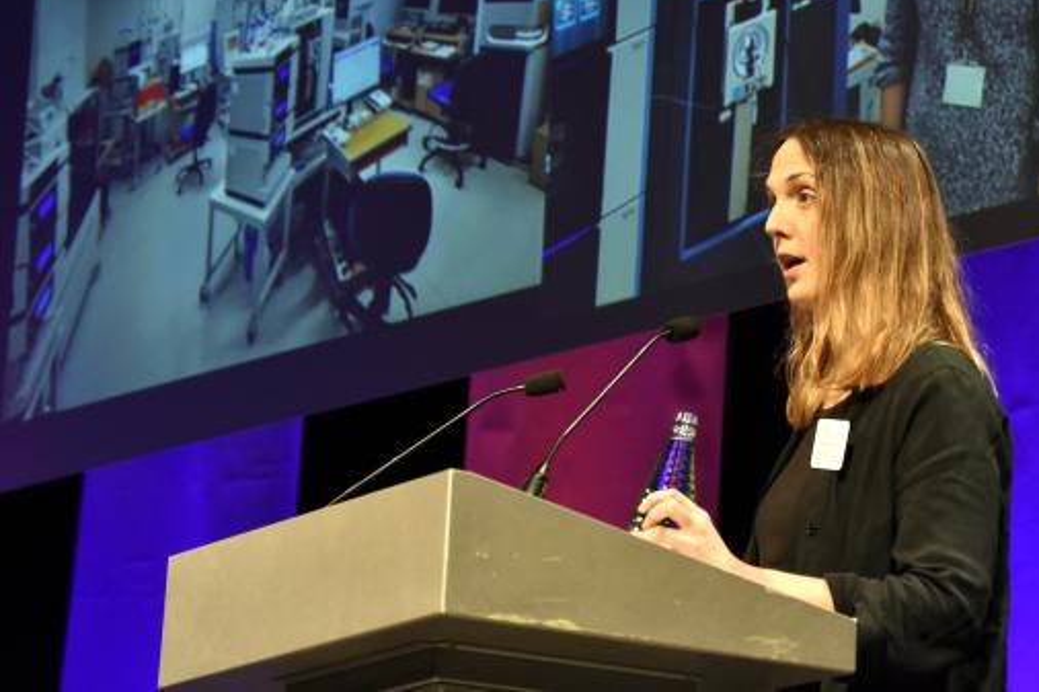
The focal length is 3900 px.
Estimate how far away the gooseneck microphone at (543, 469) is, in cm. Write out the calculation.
Edge pixels: (692, 317), (525, 490)
True size across the view ≈ 26.1 cm
Size in pixels = √((692 - 525)² + (490 - 317)²) = 240 px
Depth = focal length × true size / size in pixels = 3900 × 26.1 / 240 = 424.1 cm
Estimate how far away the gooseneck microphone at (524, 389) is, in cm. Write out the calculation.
Edge pixels: (327, 503), (564, 381)
True size across the view ≈ 28.2 cm
Size in pixels = √((564 - 327)² + (503 - 381)²) = 267 px
Depth = focal length × true size / size in pixels = 3900 × 28.2 / 267 = 411.9 cm
